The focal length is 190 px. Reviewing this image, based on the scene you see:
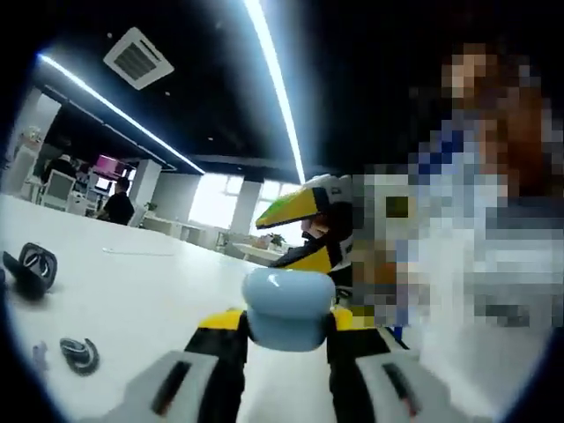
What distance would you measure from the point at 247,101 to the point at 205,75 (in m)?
0.77

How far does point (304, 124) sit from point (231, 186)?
3047 millimetres

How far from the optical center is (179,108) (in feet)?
7.74

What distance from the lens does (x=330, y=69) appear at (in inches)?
59.36

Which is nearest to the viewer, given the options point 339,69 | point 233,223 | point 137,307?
point 137,307

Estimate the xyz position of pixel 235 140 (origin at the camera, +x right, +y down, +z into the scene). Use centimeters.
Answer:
(-101.2, -166.6, 339.0)

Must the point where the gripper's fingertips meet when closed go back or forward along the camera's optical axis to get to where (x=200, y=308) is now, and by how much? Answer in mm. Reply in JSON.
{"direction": "forward", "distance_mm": 141}

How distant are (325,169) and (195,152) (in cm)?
319.0

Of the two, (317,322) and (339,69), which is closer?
(317,322)

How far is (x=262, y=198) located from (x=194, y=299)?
4648mm

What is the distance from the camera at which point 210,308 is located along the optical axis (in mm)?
278

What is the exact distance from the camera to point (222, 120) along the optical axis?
2.74 metres

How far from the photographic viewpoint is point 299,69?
1.60 metres

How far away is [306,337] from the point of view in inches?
3.33

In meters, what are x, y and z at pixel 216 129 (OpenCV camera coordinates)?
(-1.321, -1.787, 3.028)

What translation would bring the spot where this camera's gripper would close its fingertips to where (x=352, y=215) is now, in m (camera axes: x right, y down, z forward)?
(0.068, -0.058, 0.049)

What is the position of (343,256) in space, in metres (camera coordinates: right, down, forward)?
(0.049, 0.028, 0.153)

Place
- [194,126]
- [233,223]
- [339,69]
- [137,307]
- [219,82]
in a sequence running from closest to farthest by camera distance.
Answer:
[137,307], [339,69], [219,82], [194,126], [233,223]

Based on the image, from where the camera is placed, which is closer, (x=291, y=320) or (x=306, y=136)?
(x=291, y=320)

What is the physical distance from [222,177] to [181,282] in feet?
17.24

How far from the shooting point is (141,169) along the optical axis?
439.5 centimetres

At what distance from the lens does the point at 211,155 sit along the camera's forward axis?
4104 millimetres

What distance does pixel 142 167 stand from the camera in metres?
4.41

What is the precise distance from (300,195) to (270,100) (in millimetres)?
2702

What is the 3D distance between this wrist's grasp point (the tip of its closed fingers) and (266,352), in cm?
13.4

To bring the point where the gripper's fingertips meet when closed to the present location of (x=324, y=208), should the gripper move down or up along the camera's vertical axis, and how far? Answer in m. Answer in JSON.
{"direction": "up", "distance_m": 0.062}

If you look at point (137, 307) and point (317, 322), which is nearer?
point (317, 322)
